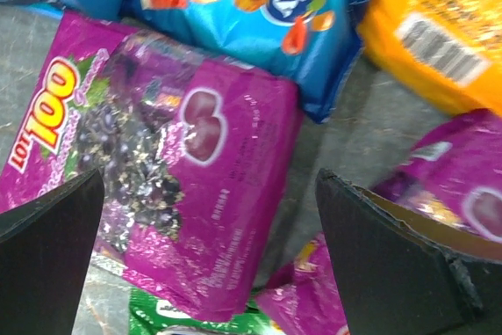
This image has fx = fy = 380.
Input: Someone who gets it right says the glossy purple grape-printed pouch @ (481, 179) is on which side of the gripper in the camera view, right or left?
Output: right
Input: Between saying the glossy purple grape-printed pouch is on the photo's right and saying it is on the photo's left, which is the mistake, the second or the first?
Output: the second
